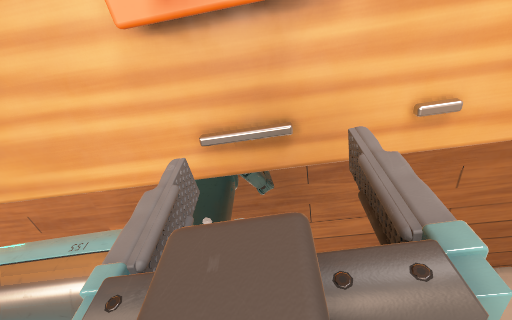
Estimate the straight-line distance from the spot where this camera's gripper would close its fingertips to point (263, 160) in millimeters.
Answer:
203

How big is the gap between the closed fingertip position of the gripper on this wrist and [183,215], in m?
0.057

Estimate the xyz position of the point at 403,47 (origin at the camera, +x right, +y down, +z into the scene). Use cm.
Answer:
(15.8, -12.0, 28.0)

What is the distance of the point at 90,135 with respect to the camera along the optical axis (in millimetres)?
346

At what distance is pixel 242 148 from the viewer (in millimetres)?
351

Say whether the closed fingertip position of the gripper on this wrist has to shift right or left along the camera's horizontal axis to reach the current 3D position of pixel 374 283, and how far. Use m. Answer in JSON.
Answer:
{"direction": "right", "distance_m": 0.020}

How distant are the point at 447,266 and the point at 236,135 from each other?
279 millimetres

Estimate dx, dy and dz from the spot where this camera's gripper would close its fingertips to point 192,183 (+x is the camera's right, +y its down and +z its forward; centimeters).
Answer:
(-4.6, 1.3, 0.2)

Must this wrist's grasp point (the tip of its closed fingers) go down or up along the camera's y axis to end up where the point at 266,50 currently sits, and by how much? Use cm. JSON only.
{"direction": "up", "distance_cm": 12.1}

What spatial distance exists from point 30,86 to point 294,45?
31.5cm

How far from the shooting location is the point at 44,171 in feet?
1.246

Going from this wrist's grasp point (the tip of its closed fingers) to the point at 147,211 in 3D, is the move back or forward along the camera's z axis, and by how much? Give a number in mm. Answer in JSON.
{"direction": "back", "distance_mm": 40}

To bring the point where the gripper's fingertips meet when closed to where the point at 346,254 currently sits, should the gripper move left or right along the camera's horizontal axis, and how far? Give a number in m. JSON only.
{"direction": "right", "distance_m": 0.017}

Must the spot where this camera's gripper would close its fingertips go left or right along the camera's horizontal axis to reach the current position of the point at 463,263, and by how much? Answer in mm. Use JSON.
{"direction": "right", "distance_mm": 49}

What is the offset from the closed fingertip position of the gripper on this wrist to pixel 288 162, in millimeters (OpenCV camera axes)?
(38, 2, 203)

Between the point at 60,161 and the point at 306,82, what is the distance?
1.160ft

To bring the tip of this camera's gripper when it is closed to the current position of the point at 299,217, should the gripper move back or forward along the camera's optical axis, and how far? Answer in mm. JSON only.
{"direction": "back", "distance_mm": 105}

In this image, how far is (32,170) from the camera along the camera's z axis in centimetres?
37.9

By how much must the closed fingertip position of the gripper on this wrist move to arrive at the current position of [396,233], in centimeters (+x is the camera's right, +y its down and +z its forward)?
(4.5, 2.5, -6.2)

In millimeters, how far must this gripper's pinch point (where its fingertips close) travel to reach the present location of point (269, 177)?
963
